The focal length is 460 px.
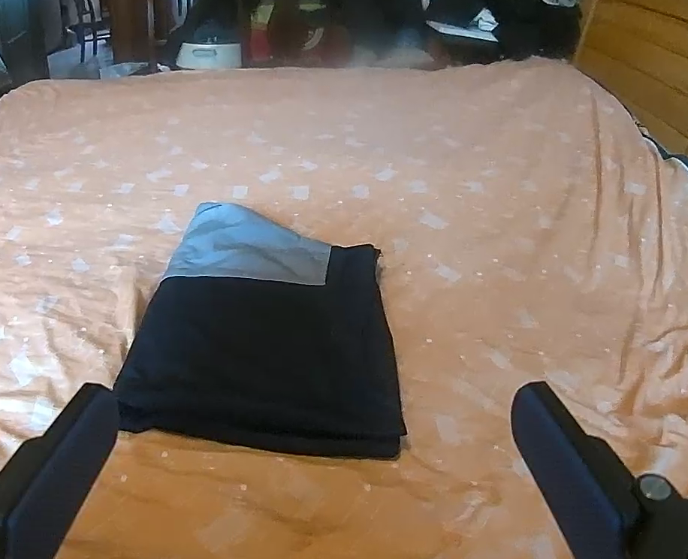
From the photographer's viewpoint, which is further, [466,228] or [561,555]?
[466,228]

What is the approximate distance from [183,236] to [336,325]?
0.276 metres

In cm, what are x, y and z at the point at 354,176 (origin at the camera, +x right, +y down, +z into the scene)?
(2.0, -17.5, 77.8)

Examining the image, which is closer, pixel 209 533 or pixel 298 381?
pixel 209 533

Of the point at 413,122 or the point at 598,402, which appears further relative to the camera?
the point at 413,122

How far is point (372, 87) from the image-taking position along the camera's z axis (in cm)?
118.3

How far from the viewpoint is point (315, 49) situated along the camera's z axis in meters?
1.695

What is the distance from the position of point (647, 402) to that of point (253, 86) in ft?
3.746

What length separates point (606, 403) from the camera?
0.423m

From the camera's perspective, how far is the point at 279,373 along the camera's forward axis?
41.7 centimetres

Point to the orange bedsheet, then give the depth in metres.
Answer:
(469,206), 0.710 metres

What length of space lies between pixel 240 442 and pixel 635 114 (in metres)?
1.272

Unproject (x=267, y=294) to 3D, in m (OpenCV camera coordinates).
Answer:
(-0.082, 0.017, 0.496)

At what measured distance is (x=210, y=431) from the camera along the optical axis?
0.370m

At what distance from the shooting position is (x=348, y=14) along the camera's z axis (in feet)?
4.808

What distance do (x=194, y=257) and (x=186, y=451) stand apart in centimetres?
25.7

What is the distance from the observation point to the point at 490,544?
0.318m

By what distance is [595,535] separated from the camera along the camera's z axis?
2.67 inches

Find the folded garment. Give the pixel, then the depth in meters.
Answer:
(258, 357), 0.428 meters
